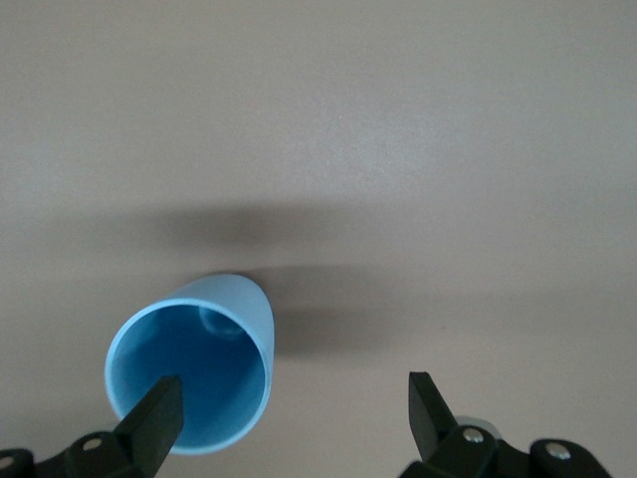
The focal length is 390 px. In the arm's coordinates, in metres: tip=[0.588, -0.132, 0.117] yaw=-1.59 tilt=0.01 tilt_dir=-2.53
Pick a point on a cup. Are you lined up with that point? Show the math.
Cup: at (206, 334)
Where the gripper would land: (303, 302)
Error right in the picture: about -0.071 m
Error up in the picture: about -0.021 m
Picture right, in the arm's axes = (cos(yaw), sin(yaw)) = (cos(-1.59), sin(-1.59)) = (-0.019, -1.000)
Picture up, in the arm's axes = (-sin(yaw), cos(yaw)) = (1.000, -0.019)
Move = error right * picture right + error up * picture up = -0.071 * (-0.019, -1.000) + (-0.021) * (1.000, -0.019) = (-0.020, 0.071) m
Target = tip + move = (0.588, -0.132) + (-0.020, 0.071) = (0.568, -0.061) m
Distance to move = sqrt((-0.020)^2 + 0.071^2) = 0.074 m
Lined up (within 0.02 m)? 0.074 >= 0.02, so no
